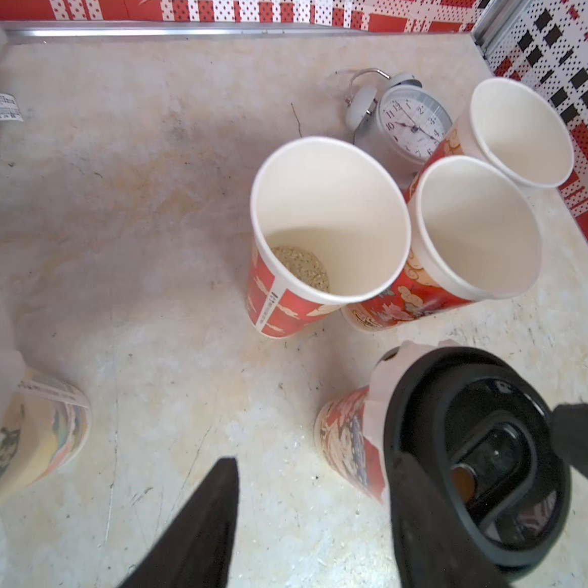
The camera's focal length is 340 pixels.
(1) Which gripper-frame move puts the fingers right at the silver alarm clock?
[1] 0.101 metres to the right, 0.062 metres down and 0.363 metres forward
[2] 0.101 metres to the left, 0.062 metres up and 0.363 metres forward
[3] 0.101 metres to the left, 0.062 metres down and 0.363 metres forward
[4] 0.101 metres to the right, 0.062 metres up and 0.363 metres forward
Solution: 4
(2) How far does the camera sit from the black lid @ (468, 415)?
[1] 0.147 metres
[2] 0.085 metres
[3] 0.049 metres
[4] 0.253 metres
Solution: 1
(3) Sideways distance, fingertips to the black lid @ (468, 415)?
[1] 0.066 metres to the left
[2] 0.066 metres to the right
Solution: 2
